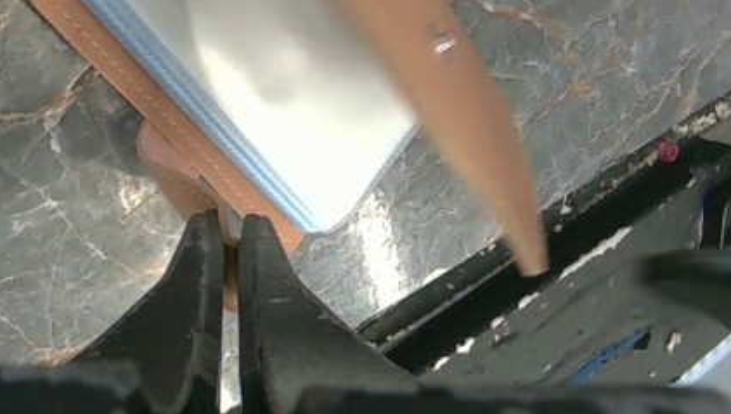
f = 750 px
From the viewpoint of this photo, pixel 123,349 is 8 cm away.
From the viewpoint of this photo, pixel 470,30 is 23 cm away.
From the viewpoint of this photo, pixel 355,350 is 9 cm away.
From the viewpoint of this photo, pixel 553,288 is 31 cm away.
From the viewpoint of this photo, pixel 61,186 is 17 cm away.
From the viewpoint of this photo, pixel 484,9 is 23 cm away.
